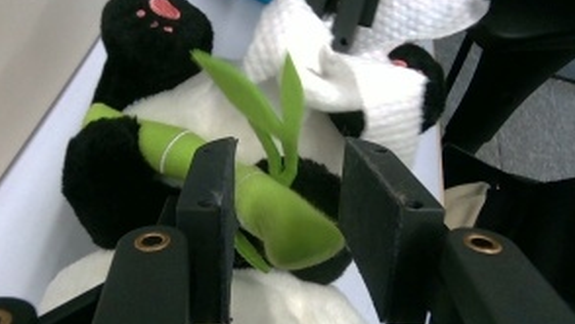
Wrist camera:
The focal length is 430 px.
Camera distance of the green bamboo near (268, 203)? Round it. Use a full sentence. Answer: The green bamboo near (268, 203) is at a depth of 13 centimeters.
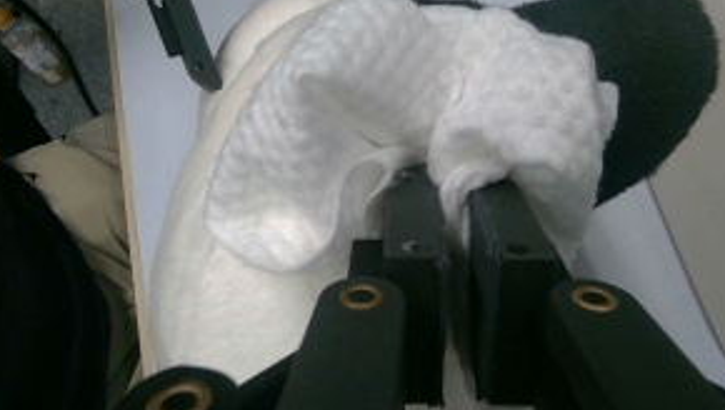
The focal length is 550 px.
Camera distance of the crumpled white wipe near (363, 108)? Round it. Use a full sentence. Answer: The crumpled white wipe near (363, 108) is at a depth of 9 centimeters.
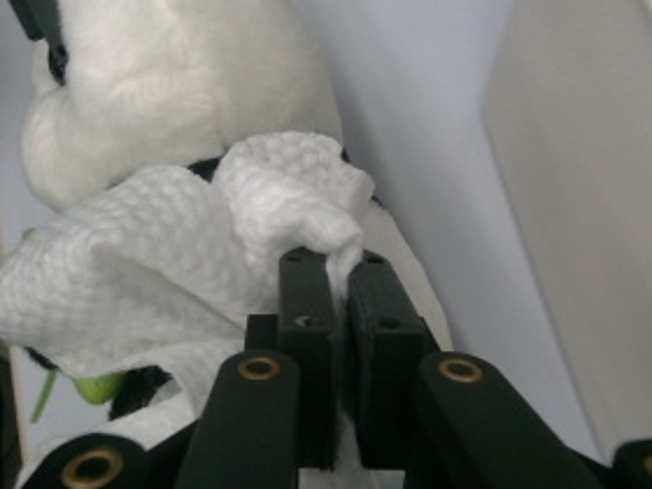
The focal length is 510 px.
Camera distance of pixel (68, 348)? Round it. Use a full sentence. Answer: Pixel (68, 348) is at a depth of 11 centimeters.
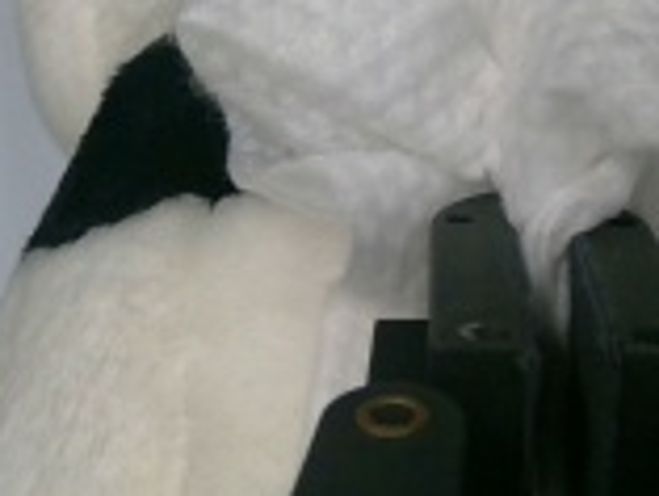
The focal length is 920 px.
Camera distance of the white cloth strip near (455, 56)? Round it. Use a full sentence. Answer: The white cloth strip near (455, 56) is at a depth of 11 centimeters.
